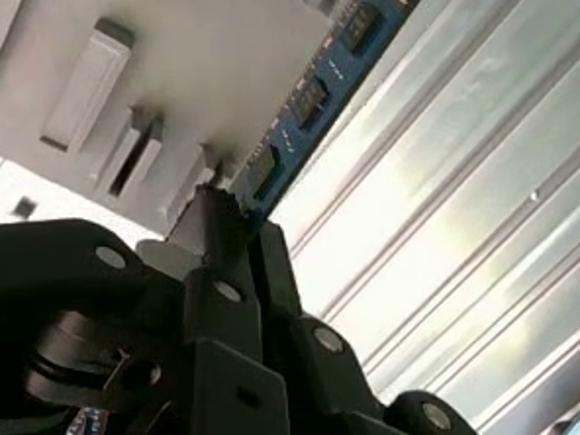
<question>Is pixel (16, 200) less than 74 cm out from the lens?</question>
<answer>yes</answer>
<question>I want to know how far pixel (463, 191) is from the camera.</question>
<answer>~38.6 cm</answer>
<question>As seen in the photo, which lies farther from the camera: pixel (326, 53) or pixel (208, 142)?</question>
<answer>pixel (208, 142)</answer>
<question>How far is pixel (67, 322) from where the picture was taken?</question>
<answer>~10.5 cm</answer>
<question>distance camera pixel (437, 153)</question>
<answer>~37.5 cm</answer>
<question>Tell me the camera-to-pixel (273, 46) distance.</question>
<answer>~33.8 cm</answer>
